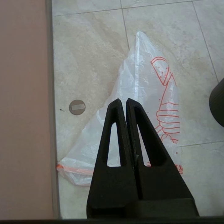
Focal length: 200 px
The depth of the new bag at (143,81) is 58.7 cm.
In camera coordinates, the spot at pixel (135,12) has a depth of 90.2 cm.
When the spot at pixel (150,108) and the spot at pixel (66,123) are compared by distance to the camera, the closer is the spot at pixel (150,108).
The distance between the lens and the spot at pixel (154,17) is 89.3 cm.
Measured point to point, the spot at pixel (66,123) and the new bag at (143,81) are 30.1 cm apart.
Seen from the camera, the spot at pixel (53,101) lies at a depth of 70.7 cm.
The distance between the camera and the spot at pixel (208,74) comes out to 78.6 cm.
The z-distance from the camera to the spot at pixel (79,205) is 62.4 cm.
